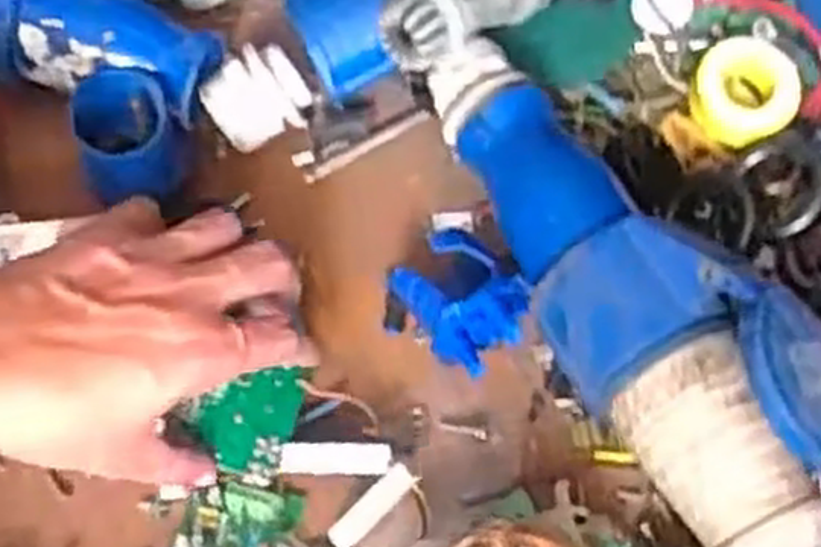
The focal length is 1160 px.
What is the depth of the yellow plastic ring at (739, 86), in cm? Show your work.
Opposite edges: (688, 91), (804, 91)
Actual size ~ 5.2 cm
Size in the image = 804 - 688 = 116 px
Depth = focal length * actual size / size in the image = 1160 * 5.2 / 116 = 52.0 cm
